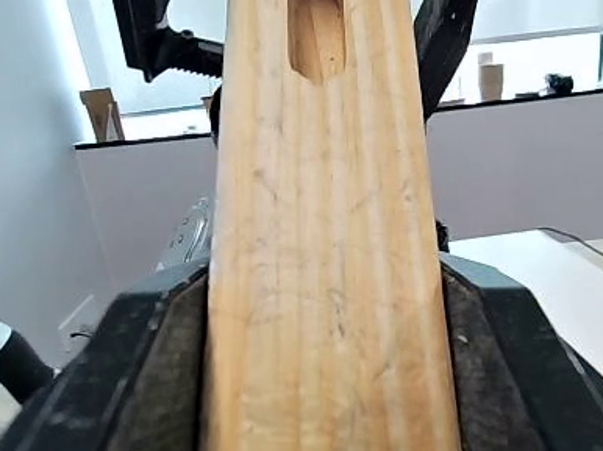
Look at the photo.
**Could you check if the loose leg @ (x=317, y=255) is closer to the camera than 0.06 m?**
no

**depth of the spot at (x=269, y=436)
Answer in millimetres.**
70 mm, roughly.

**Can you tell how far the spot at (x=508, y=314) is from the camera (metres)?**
Around 0.064 m.

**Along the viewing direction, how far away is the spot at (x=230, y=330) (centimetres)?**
Close to 7.7 cm.

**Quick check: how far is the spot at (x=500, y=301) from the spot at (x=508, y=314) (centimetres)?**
roughly 0.3 cm

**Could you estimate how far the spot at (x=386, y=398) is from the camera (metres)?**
It's roughly 0.071 m from the lens.

